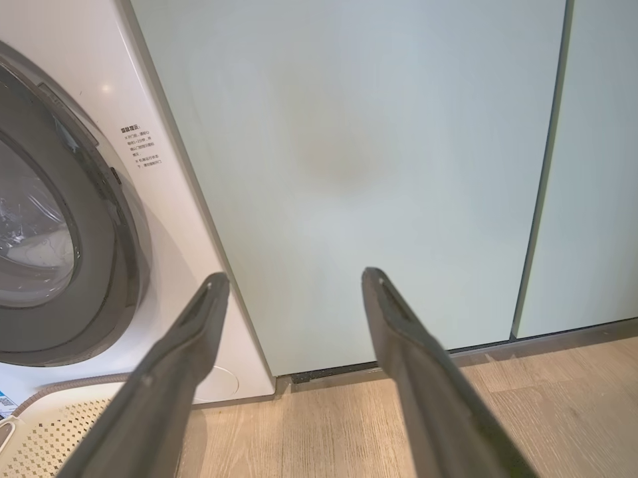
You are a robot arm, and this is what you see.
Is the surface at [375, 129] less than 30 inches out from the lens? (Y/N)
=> Y
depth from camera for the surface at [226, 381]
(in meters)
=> 0.576 meters
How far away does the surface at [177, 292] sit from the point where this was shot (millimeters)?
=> 458 millimeters
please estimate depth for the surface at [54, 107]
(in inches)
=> 11.6 inches
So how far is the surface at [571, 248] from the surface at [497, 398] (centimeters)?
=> 28.6 centimeters
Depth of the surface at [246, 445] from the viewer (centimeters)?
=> 55.9 centimeters
